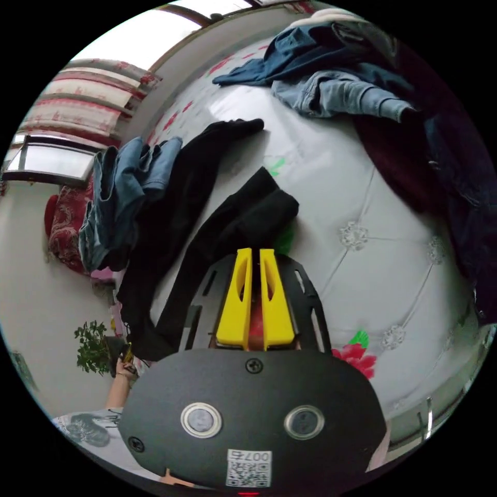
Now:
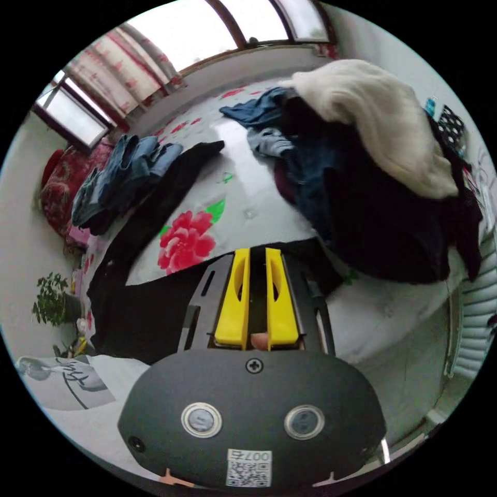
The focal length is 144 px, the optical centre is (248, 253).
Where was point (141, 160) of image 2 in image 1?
[125, 177]
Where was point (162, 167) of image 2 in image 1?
[160, 175]
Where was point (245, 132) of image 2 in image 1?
[266, 91]
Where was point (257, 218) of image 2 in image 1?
[368, 246]
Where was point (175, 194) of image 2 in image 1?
[190, 211]
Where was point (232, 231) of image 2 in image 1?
[324, 276]
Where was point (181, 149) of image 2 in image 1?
[180, 142]
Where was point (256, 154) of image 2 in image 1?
[308, 114]
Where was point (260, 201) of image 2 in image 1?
[363, 207]
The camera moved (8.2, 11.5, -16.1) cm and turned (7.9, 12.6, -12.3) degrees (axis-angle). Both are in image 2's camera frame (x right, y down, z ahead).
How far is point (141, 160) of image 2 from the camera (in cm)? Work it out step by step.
Same point in image 1: (125, 177)
Lens distortion: too large to triangulate
Estimated depth ≈ 35.9 cm
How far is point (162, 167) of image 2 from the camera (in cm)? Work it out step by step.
Same point in image 1: (160, 175)
Lens distortion: too large to triangulate
Estimated depth ≈ 46.2 cm
